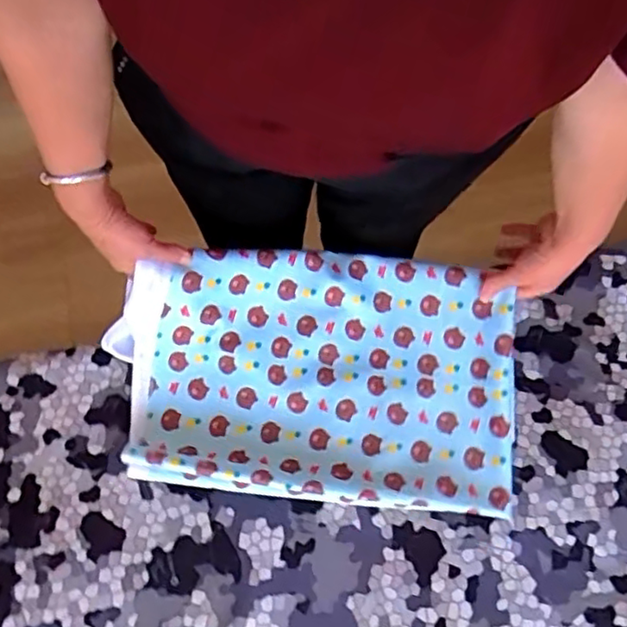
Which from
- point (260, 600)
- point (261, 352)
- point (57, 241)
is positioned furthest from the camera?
point (57, 241)

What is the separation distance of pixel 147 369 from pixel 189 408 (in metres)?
0.060

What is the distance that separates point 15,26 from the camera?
39.8 cm

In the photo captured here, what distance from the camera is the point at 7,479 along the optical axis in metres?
0.648

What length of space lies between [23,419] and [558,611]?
22.59 inches

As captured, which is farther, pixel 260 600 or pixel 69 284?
pixel 69 284

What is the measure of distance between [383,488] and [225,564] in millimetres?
170

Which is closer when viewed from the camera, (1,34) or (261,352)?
(1,34)

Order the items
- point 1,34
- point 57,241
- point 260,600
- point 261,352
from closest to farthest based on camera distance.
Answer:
1. point 1,34
2. point 260,600
3. point 261,352
4. point 57,241

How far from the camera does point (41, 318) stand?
1323mm

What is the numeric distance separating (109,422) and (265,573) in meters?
0.224

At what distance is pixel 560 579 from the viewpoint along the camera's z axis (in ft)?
2.052

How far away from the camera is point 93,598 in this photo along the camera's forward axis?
607 millimetres

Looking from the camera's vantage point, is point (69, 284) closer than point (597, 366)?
No

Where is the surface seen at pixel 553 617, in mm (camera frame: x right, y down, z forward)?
(231, 293, 614)

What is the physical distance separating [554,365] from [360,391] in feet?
0.730

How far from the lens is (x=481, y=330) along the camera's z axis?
2.167ft

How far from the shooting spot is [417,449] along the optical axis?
654 millimetres

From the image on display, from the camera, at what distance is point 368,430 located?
65.8 cm

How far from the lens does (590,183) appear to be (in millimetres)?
506

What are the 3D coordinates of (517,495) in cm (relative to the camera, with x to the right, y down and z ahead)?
(20.7, 18.5, 64.9)

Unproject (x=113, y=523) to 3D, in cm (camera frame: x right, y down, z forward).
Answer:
(-19.9, 20.9, 63.2)

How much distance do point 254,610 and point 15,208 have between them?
101.5 centimetres
